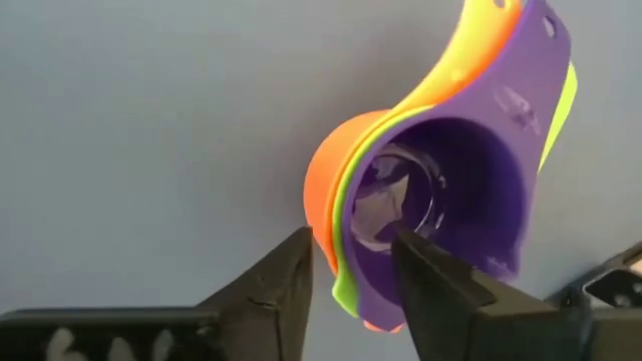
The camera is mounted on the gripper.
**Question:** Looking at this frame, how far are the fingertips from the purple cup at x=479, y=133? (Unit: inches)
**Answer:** 2.1

